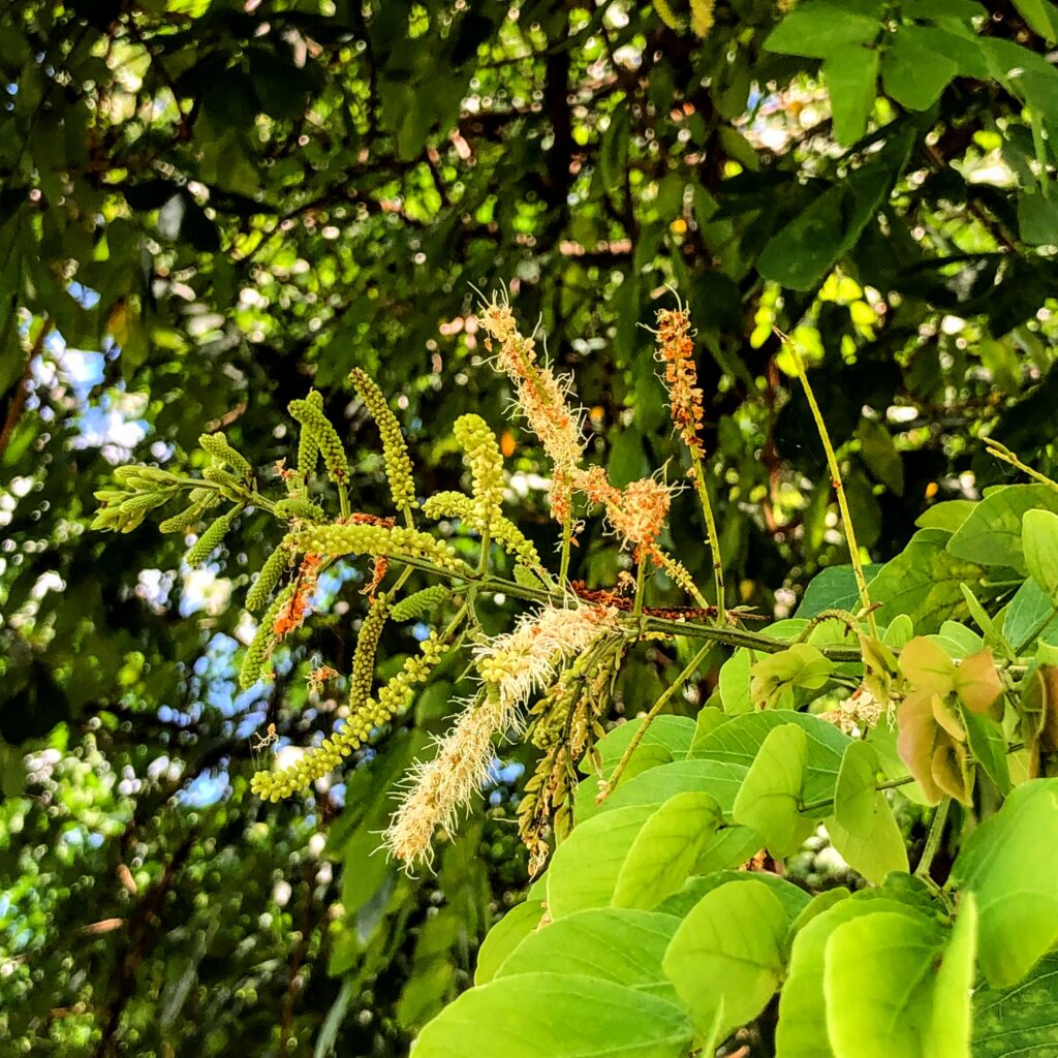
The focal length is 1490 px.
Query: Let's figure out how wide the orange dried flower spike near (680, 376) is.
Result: 1.2 centimeters.
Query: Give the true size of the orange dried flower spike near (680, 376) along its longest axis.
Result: 5.3 centimeters.
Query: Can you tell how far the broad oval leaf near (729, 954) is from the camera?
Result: 38.3 centimeters.
